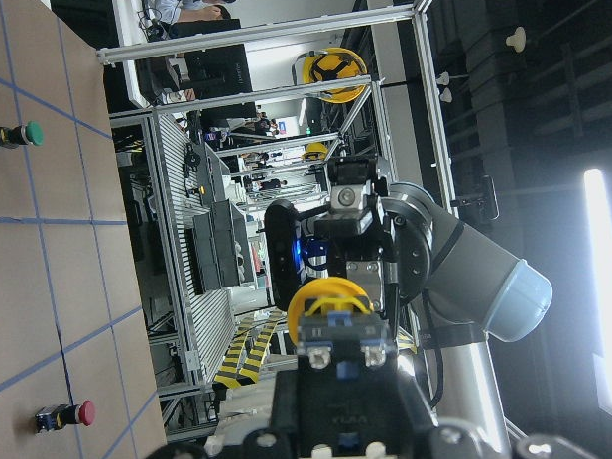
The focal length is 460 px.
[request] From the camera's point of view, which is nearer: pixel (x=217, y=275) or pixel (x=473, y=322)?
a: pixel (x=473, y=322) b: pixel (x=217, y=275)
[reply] a: pixel (x=473, y=322)
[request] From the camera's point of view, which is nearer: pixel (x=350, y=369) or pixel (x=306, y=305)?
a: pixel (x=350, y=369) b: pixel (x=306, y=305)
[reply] a: pixel (x=350, y=369)
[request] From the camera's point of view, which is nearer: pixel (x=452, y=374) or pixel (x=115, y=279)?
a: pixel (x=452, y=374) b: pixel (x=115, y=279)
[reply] a: pixel (x=452, y=374)
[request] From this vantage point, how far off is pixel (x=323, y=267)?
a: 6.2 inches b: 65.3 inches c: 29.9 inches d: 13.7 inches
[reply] d: 13.7 inches
